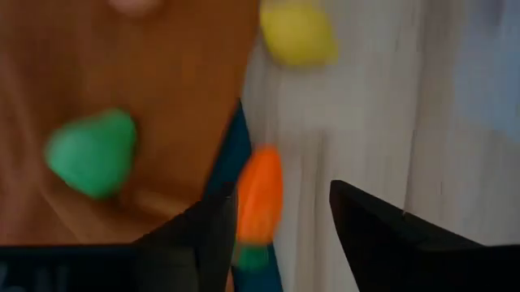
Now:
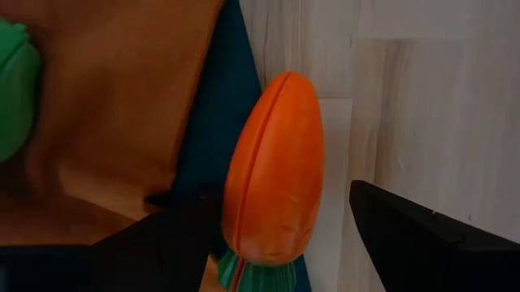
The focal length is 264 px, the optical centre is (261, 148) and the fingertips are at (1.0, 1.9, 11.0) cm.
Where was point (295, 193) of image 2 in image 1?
[268, 207]
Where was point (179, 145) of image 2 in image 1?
[208, 181]
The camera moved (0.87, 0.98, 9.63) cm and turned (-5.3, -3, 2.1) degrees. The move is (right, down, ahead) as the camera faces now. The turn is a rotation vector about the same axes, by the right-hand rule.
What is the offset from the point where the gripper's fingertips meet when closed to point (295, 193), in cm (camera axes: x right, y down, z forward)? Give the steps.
Match in image 1: (268, 207)
Lens distortion: small, but the point shifts too little to triangulate reliably
Depth ≈ 9.2 cm
Right of the camera = (x - centre x) * depth / focal length = (295 - 261) * 9.2 / 264 = 1.2 cm
Down from the camera = (y - centre y) * depth / focal length = (193 - 148) * 9.2 / 264 = 1.6 cm
From the fingertips = (right, down, depth) - fingertips = (1.2, 1.6, 9.2) - (1.0, 1.9, 11.0) = (0.2, -0.3, -1.8) cm
Would closing now pinch that exact spot? yes
